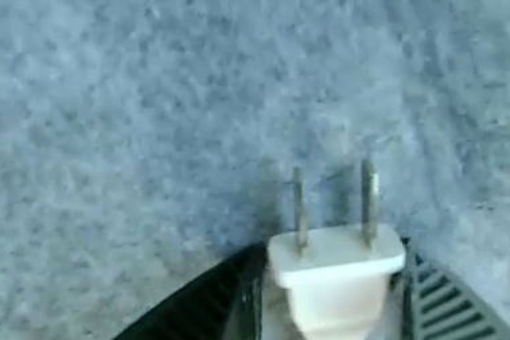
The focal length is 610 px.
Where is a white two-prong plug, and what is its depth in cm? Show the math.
Position in the image: (335, 270)
Opposite edges: (288, 302), (403, 262)
Size in pixels = √((403 − 288)² + (302 − 262)²) = 122 px
Real size ≈ 2.2 cm
Distance = focal length × real size ÷ size in pixels = 610 × 2.2 ÷ 122 = 11.0 cm
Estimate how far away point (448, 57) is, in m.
0.10
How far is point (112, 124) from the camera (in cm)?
10.8
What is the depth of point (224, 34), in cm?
10.2
